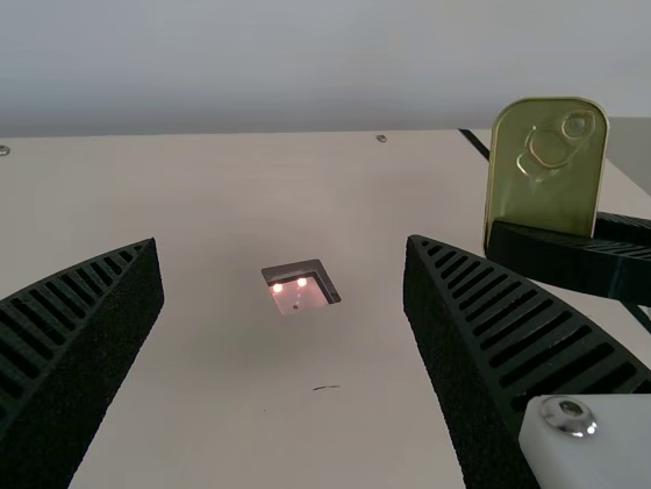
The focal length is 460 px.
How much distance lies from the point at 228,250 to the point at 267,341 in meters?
0.10

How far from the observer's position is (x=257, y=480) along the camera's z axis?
0.30 m

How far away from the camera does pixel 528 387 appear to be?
0.08m

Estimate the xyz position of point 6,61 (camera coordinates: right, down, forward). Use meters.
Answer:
(-0.298, -0.171, 0.411)

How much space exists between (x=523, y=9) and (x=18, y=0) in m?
0.65

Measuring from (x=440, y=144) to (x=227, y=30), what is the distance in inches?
13.26

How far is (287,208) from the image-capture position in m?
0.48

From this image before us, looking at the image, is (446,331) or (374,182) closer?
(446,331)

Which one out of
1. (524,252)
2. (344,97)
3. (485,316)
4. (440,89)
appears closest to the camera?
(485,316)

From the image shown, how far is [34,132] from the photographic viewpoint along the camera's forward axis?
0.47m

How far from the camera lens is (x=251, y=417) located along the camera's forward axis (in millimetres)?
322

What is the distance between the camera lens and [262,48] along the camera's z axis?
1.740ft

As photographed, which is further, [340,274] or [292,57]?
[292,57]

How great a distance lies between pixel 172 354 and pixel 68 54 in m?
0.32

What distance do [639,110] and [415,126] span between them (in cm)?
64.5

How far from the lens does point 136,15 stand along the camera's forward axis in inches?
17.26

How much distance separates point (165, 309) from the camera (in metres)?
0.36

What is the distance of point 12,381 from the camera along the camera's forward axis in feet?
0.25

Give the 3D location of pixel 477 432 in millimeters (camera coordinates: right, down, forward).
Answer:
(28, 35, 85)

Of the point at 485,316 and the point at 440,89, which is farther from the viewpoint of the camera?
the point at 440,89

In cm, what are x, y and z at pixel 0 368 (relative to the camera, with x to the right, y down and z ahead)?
(-5.8, 2.2, 7.9)

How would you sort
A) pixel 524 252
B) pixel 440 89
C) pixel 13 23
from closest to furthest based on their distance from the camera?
1. pixel 524 252
2. pixel 13 23
3. pixel 440 89

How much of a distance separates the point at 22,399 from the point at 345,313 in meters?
0.34
